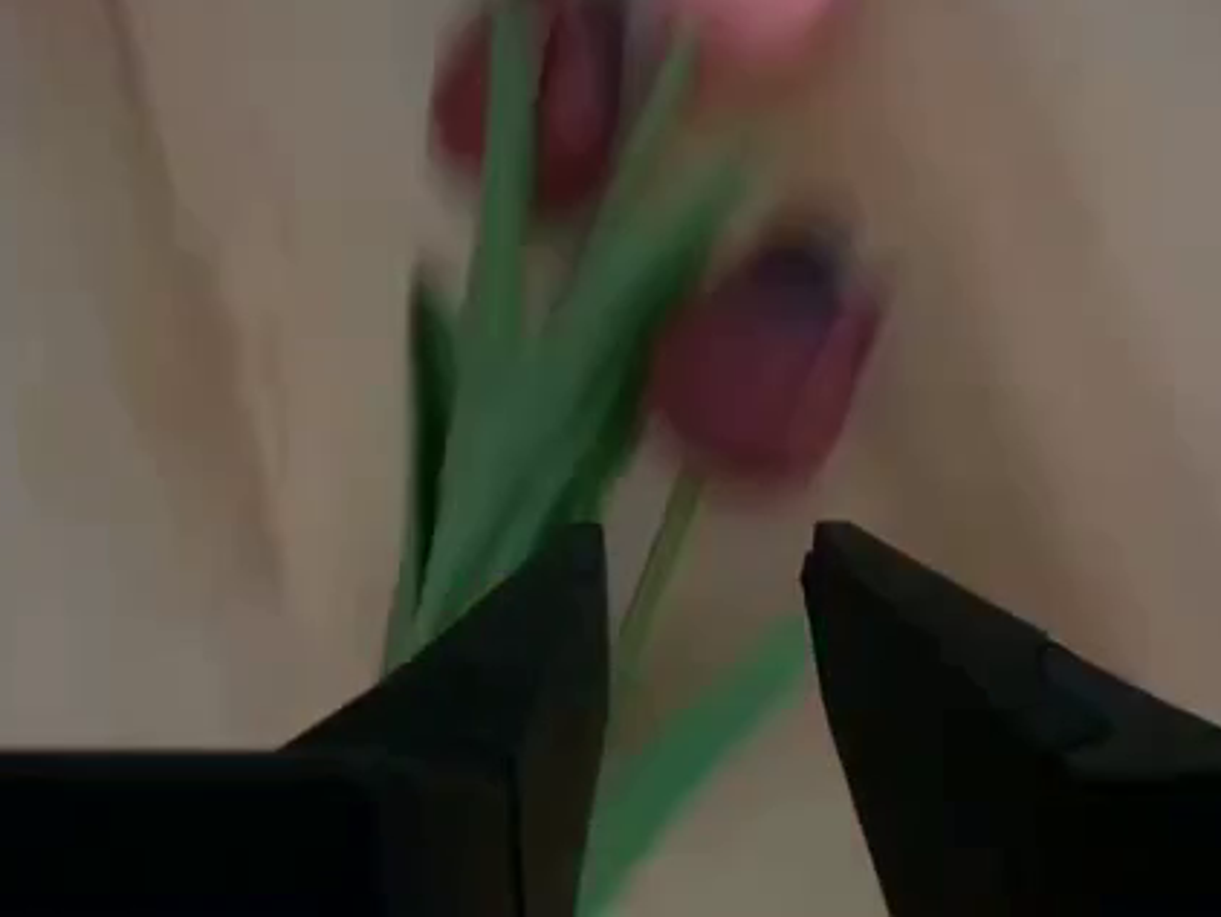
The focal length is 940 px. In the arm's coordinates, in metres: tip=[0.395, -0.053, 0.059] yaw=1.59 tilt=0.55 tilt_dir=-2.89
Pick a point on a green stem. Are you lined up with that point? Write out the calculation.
Green stem: at (669, 548)
Going straight down, the gripper lands at: (735, 560)
Error right in the picture ≈ -0.012 m
Error up in the picture ≈ 0.002 m
Picture right, in the arm's axes = (cos(yaw), sin(yaw)) = (cos(1.59), sin(1.59)) = (-0.019, 1.000)
Picture up, in the arm's axes = (-sin(yaw), cos(yaw)) = (-1.000, -0.019)
Move = error right × picture right + error up × picture up = -0.012 × (-0.019, 1.000) + 0.002 × (-1.000, -0.019) = (-0.002, -0.012) m
New position = tip + move = (0.395, -0.053) + (-0.002, -0.012) = (0.393, -0.065) m
Length of the move = √((-0.002)² + (-0.012)²) = 0.012 m
Lined up (within 0.02 m)? 0.012 < 0.02, so yes
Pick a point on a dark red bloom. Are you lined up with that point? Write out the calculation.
Dark red bloom: at (762, 365)
Going straight down, the gripper lands at: (735, 560)
Error right in the picture ≈ 0.006 m
Error up in the picture ≈ 0.030 m
Picture right, in the arm's axes = (cos(yaw), sin(yaw)) = (cos(1.59), sin(1.59)) = (-0.019, 1.000)
Picture up, in the arm's axes = (-sin(yaw), cos(yaw)) = (-1.000, -0.019)
Move = error right × picture right + error up × picture up = 0.006 × (-0.019, 1.000) + 0.030 × (-1.000, -0.019) = (-0.030, 0.005) m
New position = tip + move = (0.395, -0.053) + (-0.030, 0.005) = (0.365, -0.048) m
Length of the move = √((-0.030)² + 0.005²) = 0.030 m
Lined up (within 0.02 m)? 0.030 ≥ 0.02, so no
